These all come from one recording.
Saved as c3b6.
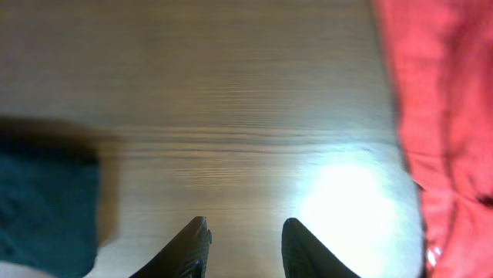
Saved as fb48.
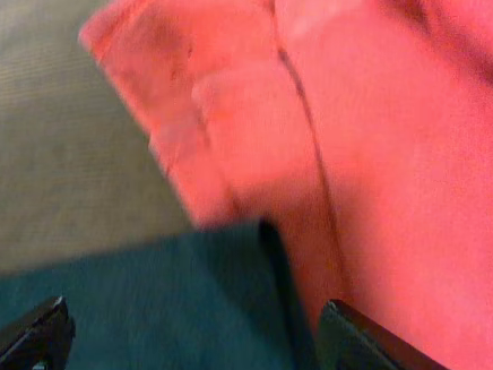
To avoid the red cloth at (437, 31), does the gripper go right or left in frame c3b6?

left

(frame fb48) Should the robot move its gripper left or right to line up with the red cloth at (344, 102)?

right

